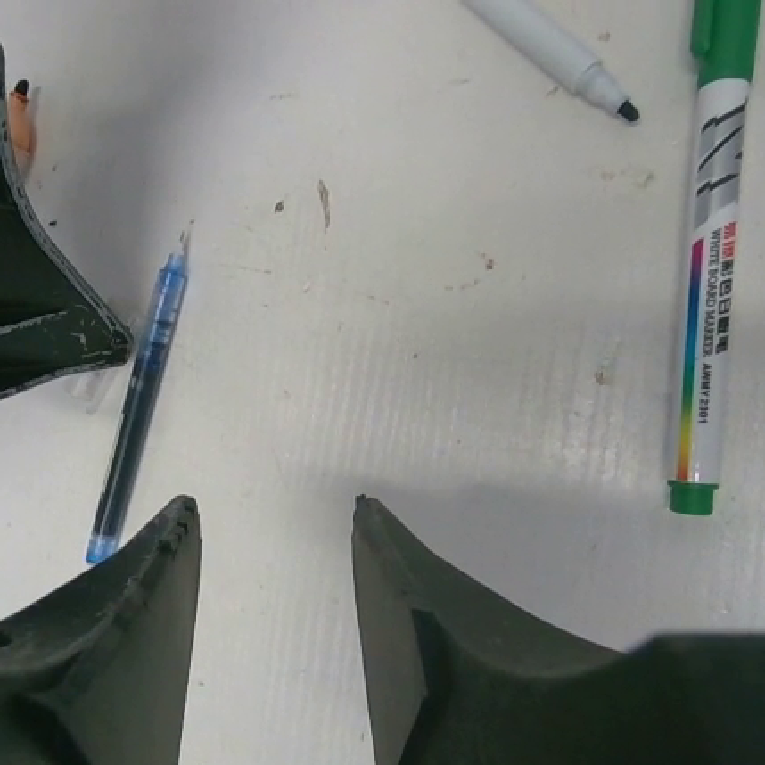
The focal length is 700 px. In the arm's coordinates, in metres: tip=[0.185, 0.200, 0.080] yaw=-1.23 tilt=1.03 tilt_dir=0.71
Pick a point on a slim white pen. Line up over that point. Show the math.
Slim white pen: at (534, 34)
Where the gripper would land: (390, 501)
Gap right in the picture ≈ 0.044 m
Gap up in the picture ≈ 0.123 m
Picture right, in the arm's axes = (cos(yaw), sin(yaw)) = (cos(-1.23), sin(-1.23)) = (0.334, -0.942)
Picture up, in the arm's axes = (-sin(yaw), cos(yaw)) = (0.942, 0.334)
Move = gap right × picture right + gap up × picture up = 0.044 × (0.334, -0.942) + 0.123 × (0.942, 0.334) = (0.131, 0.000) m
New position = tip + move = (0.185, 0.200) + (0.131, 0.000) = (0.316, 0.200) m
Distance to move = √(0.131² + 0.000²) = 0.131 m
Lined up before moving (within 0.02 m)? 0.131 ≥ 0.02, so no
